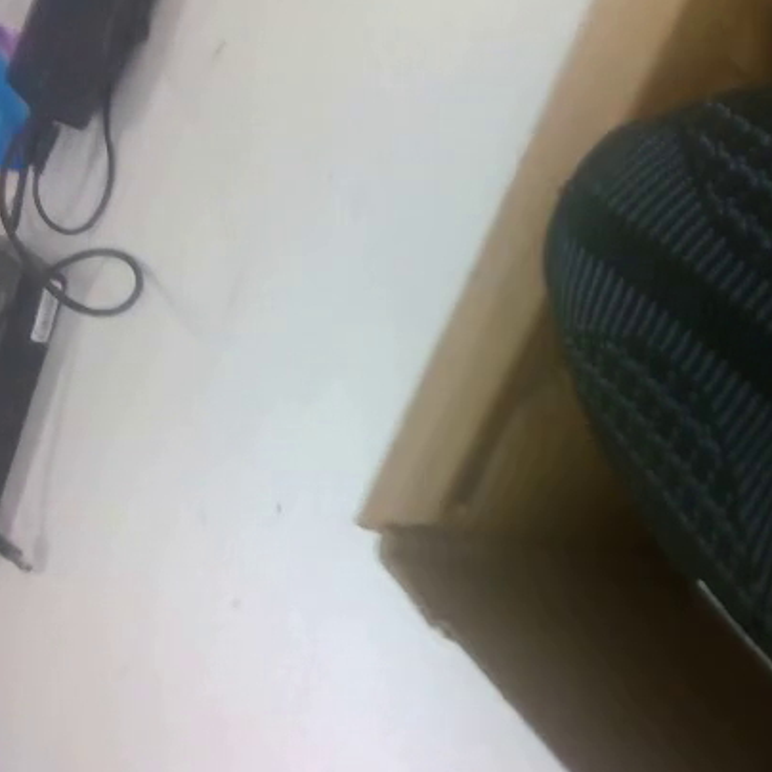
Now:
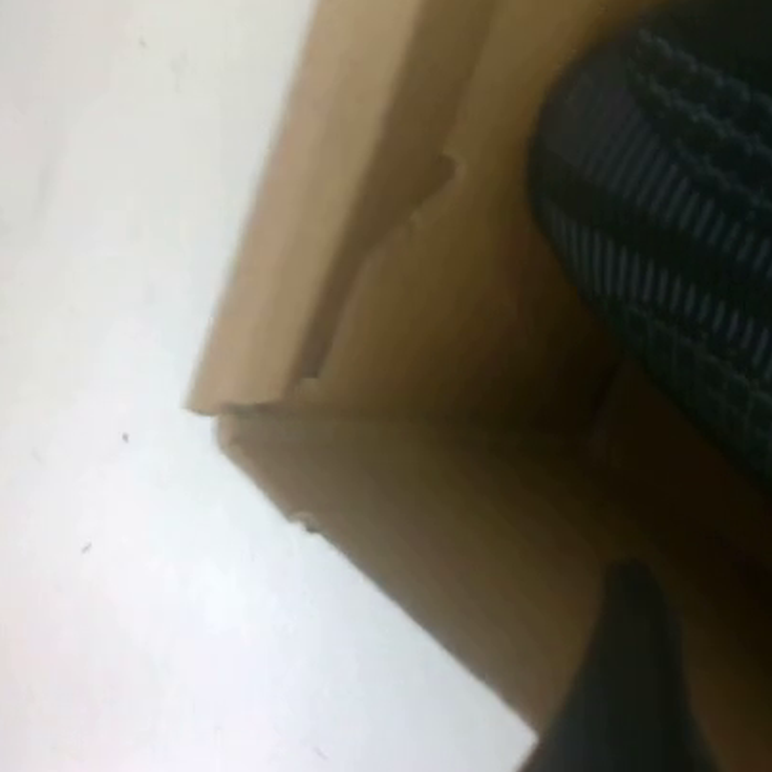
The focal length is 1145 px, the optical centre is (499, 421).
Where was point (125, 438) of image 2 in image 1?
[277, 509]
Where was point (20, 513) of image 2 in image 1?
[184, 570]
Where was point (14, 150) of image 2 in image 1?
[214, 256]
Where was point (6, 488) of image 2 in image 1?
[175, 547]
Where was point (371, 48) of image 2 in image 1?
[495, 217]
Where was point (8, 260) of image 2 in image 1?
[199, 350]
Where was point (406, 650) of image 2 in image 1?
[500, 721]
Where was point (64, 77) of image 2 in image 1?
[262, 198]
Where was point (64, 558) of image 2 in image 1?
[216, 613]
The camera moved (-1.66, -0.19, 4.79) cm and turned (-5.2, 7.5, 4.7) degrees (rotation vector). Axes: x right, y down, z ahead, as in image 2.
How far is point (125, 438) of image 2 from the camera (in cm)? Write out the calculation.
Match in image 1: (277, 509)
Lens distortion: small
With the camera's turn undone = (277, 509) rotated by (5.2, -7.5, -4.7) degrees = (122, 431)
Parallax in y = 431 - 438 = -7 px, too small to triangulate
Estimated depth ≈ 48.2 cm
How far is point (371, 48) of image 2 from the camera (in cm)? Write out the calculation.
Match in image 1: (495, 217)
Lens distortion: small
With the camera's turn undone = (495, 217) rotated by (5.2, -7.5, -4.7) degrees = (321, 112)
Parallax in y = 112 - 48 = 64 px
Pixels from centre = 112 - 421 = -309 px
Depth = (focal length · move down - pixels from centre · move ahead) / parallax = (1145 · (-0.19) - (-309) · 4.79) / 64 = (-217.55 - (-1480.11)) / 64 = 1262.56 / 64 = 19.7 cm
